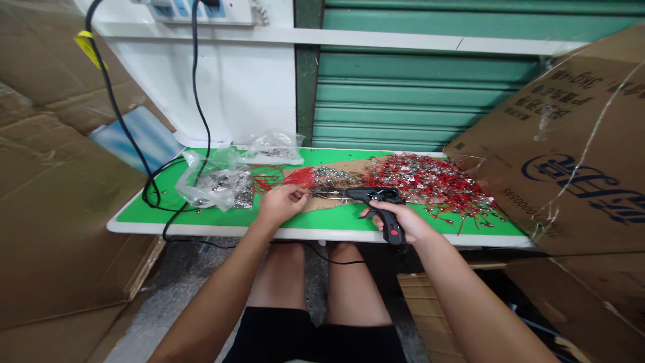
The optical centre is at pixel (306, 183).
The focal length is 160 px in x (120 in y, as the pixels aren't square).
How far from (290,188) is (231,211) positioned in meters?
0.17

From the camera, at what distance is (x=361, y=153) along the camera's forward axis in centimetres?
55.1

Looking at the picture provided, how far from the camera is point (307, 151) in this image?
54.8cm

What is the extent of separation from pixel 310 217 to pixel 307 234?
0.05 m

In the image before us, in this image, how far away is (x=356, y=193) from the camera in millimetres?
353

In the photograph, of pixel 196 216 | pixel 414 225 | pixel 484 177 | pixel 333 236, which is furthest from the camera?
pixel 484 177

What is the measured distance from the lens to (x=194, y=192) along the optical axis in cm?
28.2

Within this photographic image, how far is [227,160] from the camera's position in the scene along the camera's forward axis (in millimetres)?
406

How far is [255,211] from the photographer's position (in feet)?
1.24

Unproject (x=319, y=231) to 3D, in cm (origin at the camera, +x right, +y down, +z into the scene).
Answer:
(2.8, 14.0, 34.2)

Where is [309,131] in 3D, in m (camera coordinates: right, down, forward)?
(0.009, -0.231, 0.533)

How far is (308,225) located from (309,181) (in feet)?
0.51

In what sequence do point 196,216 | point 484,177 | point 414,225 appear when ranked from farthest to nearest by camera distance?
point 484,177
point 196,216
point 414,225

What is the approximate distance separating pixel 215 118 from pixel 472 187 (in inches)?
32.12

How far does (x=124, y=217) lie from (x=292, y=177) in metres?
0.81

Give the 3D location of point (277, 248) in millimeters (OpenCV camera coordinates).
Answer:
(-83, 249, 447)

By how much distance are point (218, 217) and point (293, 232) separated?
0.18 m

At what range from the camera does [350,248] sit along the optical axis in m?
0.49

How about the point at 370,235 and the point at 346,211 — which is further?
the point at 346,211

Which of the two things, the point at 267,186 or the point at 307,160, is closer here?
the point at 267,186

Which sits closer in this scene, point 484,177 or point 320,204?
point 320,204

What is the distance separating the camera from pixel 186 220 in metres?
0.36

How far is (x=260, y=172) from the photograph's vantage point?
0.47 metres
